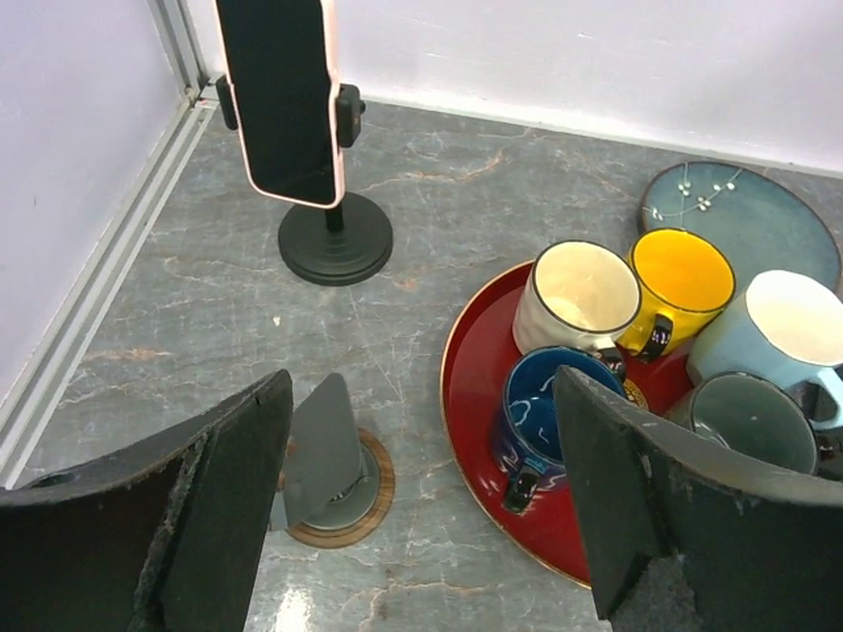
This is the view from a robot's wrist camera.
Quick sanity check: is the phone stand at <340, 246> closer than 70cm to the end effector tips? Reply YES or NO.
YES
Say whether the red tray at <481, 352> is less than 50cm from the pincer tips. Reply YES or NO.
YES
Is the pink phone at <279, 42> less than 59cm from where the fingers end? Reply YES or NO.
YES
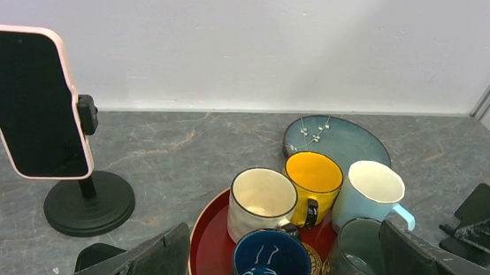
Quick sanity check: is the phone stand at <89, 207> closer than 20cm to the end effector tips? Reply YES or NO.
NO
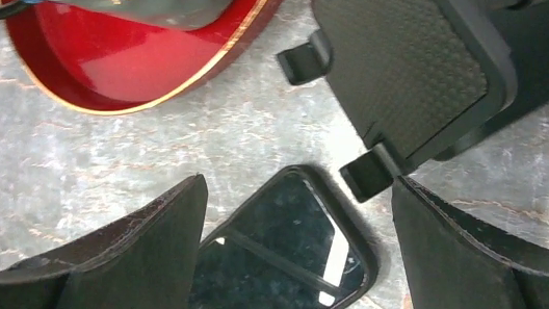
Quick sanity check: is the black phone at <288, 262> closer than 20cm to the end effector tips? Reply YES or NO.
YES
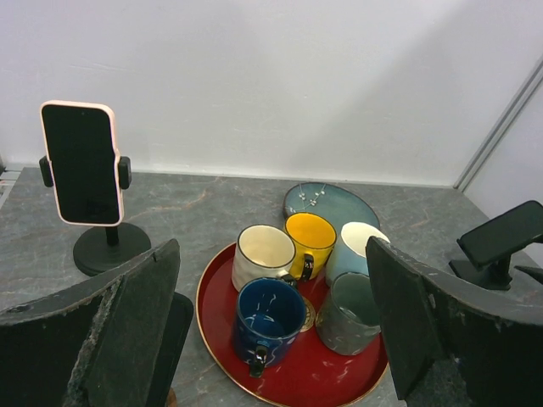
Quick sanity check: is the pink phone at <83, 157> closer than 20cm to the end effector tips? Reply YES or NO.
NO
